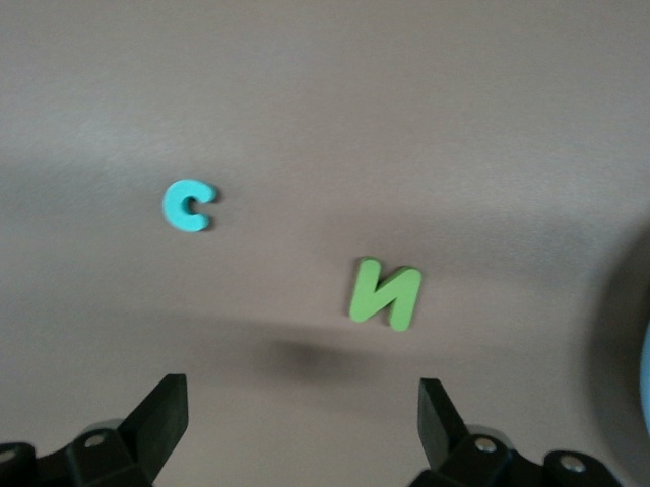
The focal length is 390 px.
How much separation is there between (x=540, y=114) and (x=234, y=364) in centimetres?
19.7

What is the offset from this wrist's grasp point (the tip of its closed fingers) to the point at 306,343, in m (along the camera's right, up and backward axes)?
(-0.001, 0.013, -0.039)

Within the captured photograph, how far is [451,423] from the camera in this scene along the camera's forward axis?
11.7cm

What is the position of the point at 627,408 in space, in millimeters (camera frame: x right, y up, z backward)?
(156, -84, -204)

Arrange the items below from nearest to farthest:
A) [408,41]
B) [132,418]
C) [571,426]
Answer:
[132,418], [408,41], [571,426]

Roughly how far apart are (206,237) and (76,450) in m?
0.113

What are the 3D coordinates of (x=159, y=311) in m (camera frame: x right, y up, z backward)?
(-0.087, -0.033, -0.203)

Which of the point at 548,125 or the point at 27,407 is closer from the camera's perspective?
the point at 548,125

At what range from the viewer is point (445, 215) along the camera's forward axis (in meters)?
0.193

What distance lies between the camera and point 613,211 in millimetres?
191

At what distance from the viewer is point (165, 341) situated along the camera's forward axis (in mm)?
205

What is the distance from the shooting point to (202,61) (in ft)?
0.610

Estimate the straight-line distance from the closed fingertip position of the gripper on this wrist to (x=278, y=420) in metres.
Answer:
0.057

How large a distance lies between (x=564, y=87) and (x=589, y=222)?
0.217ft

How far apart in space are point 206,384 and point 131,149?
0.126m

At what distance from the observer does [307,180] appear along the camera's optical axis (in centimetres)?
19.2

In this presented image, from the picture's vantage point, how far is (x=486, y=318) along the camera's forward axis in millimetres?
200

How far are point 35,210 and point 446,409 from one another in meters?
0.211

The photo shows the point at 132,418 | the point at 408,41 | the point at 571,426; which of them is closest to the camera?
the point at 132,418

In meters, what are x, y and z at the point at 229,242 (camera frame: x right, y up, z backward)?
(-0.050, 0.002, -0.197)

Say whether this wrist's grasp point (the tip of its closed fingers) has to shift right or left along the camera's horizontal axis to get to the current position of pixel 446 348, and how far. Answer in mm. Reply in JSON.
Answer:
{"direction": "right", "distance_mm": 71}

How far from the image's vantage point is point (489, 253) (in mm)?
195

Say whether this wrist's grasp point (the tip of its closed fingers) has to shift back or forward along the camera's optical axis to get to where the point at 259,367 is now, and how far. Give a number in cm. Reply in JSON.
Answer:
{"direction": "forward", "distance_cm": 4.1}

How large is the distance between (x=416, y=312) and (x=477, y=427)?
6.6cm

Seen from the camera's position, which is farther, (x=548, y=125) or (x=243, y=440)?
(x=243, y=440)

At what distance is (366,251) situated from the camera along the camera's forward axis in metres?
0.196
